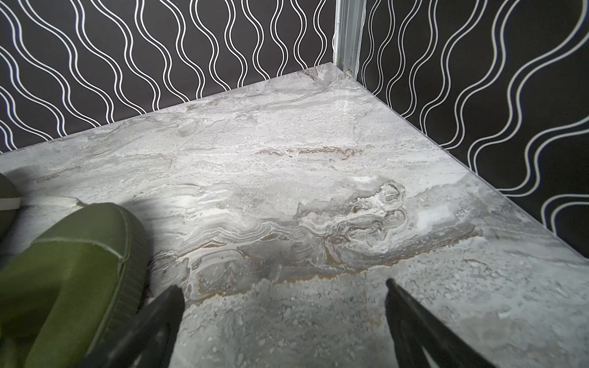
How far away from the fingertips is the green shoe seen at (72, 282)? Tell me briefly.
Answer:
Approximately 139mm.
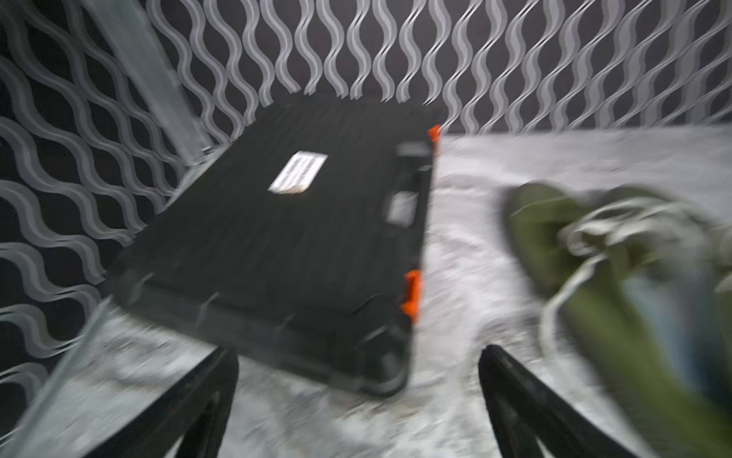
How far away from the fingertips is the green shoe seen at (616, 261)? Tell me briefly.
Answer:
Approximately 237mm.
